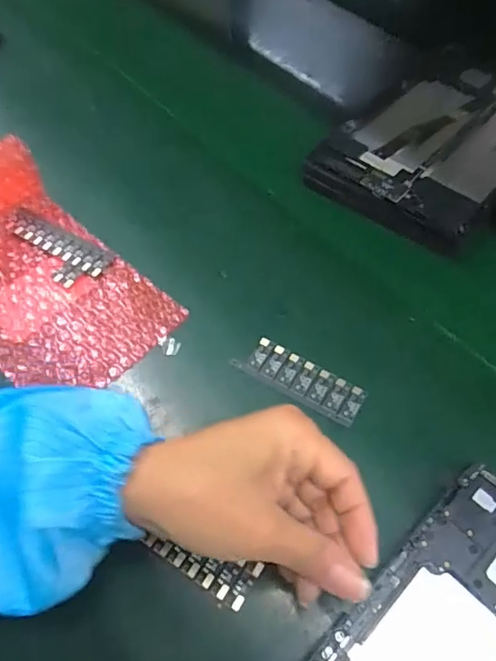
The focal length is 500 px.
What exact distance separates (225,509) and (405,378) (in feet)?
0.641

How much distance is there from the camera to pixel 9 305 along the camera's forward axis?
38.0 cm

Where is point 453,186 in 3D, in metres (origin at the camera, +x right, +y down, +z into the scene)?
(0.168, -0.118, 0.403)

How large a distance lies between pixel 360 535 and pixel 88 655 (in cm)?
16.5

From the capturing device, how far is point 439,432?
31.9 centimetres

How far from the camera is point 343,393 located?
1.091ft

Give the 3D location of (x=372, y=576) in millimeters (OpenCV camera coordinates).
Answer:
(65, 128, 257)

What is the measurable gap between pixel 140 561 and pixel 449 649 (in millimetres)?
181

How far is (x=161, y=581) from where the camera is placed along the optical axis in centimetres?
28.2

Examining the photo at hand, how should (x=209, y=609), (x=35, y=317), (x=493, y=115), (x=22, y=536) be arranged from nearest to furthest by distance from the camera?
(x=22, y=536) → (x=209, y=609) → (x=35, y=317) → (x=493, y=115)

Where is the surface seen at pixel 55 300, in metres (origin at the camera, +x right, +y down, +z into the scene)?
(-0.144, -0.023, 0.382)

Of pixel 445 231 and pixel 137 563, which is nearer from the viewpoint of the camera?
pixel 137 563

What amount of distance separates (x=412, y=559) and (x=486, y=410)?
119 millimetres

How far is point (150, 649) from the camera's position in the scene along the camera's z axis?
10.61 inches

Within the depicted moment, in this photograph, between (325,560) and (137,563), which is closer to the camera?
(325,560)

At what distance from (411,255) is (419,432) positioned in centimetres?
16.2

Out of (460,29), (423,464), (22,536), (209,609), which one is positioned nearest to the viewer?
(22,536)

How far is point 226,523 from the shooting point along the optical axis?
20.8cm

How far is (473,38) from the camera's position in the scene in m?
0.945

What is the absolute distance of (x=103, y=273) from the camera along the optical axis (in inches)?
15.40

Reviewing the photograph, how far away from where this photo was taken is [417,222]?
405 millimetres

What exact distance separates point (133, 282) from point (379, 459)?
0.725 feet

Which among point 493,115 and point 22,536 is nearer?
point 22,536
